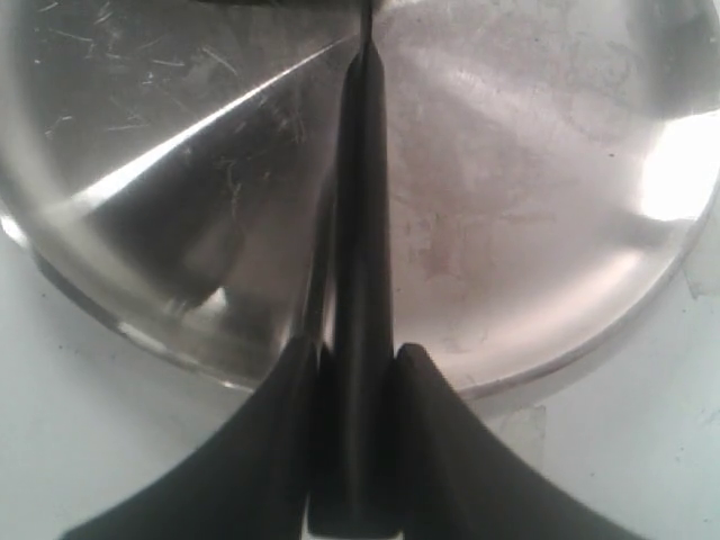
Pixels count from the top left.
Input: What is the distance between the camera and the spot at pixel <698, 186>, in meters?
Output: It's about 0.190 m away.
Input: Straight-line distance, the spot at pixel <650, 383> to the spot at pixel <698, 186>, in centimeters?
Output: About 7.0 cm apart.
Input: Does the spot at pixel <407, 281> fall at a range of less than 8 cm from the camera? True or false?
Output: False.
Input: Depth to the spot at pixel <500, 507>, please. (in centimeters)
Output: Roughly 6.2 cm.
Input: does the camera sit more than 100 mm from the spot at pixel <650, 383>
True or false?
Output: True.
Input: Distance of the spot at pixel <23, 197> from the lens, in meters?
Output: Somewhere near 0.156 m.
